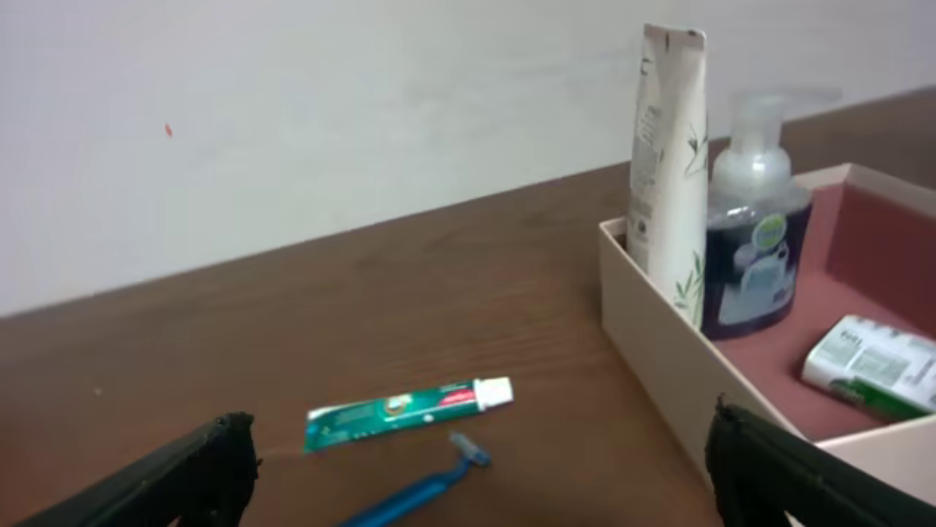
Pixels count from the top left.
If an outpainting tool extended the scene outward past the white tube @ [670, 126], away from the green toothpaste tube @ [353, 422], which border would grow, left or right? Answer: Right
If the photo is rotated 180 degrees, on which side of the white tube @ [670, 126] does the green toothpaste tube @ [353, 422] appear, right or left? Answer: Right
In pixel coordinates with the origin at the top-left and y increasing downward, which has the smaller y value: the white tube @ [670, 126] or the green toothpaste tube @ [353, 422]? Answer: The white tube
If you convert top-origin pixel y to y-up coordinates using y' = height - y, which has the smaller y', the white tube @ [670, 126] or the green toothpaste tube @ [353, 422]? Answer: The green toothpaste tube
